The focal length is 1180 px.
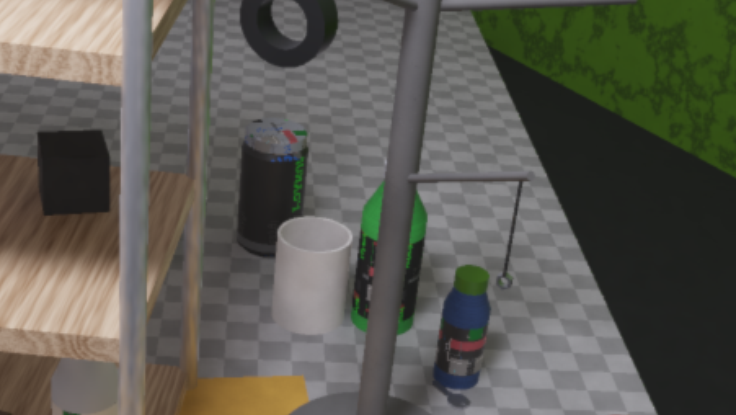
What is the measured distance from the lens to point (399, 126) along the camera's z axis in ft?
2.67

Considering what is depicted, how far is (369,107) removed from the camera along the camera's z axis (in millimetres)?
1627

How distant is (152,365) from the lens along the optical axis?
1.01m

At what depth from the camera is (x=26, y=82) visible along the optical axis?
1.58 m

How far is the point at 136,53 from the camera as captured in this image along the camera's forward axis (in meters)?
0.63

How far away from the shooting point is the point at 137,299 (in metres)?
0.70

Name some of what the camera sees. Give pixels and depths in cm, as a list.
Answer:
- mug (310, 275): 108.5 cm
- cube (72, 172): 84.2 cm

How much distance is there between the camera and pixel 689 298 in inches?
102.19

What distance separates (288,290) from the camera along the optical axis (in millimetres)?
1100
